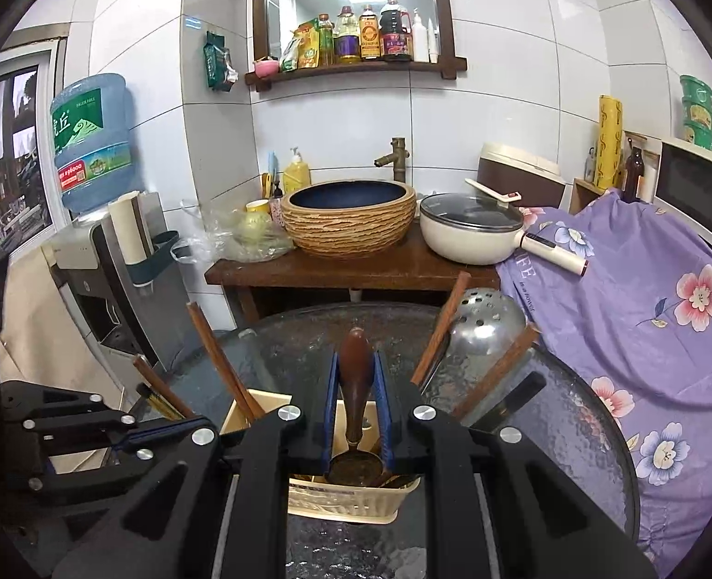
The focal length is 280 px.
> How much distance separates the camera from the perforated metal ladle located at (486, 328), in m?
approx. 0.174 m
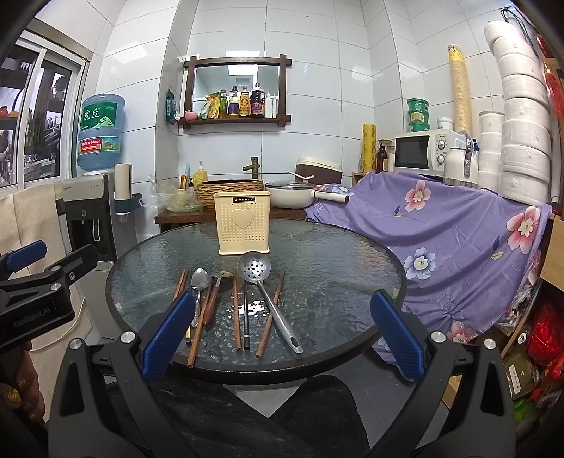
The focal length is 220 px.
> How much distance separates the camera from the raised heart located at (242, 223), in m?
approx. 0.548 m
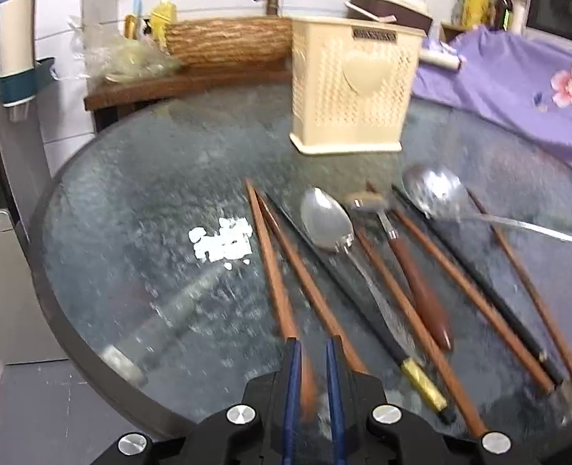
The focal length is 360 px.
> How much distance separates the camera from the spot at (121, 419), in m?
approx. 0.770 m
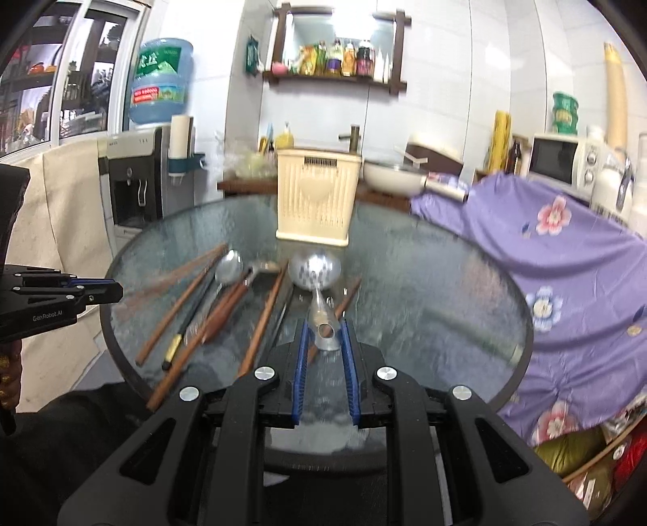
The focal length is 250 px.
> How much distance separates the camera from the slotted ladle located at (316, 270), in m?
approx. 0.319 m
